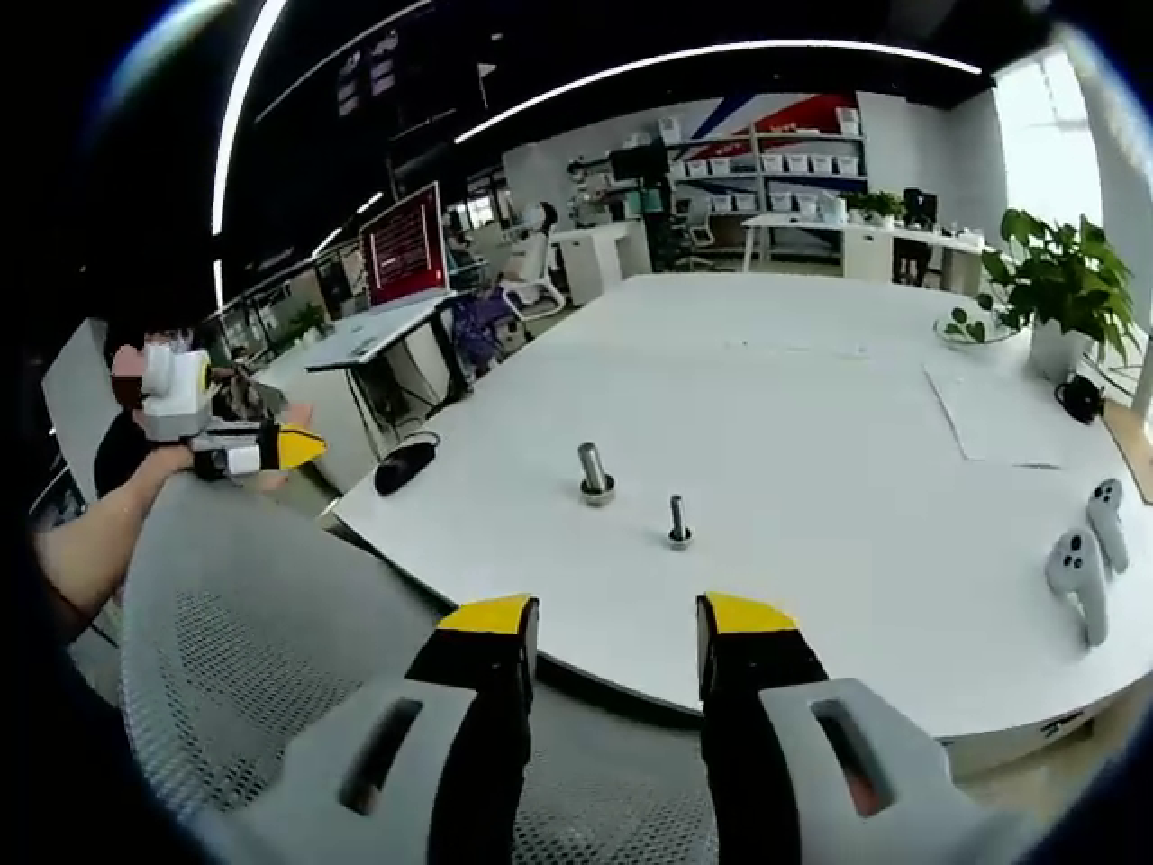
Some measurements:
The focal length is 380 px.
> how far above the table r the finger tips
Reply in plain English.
To bring its tips level with the table, the hand must descend 0.167 m.
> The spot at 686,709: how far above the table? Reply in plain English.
Relative to the table, the height of the spot at 686,709 is 0.000 m.
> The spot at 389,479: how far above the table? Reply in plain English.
The spot at 389,479 is 0.020 m above the table.
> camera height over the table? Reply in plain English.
The lens's height over the table is 0.285 m.
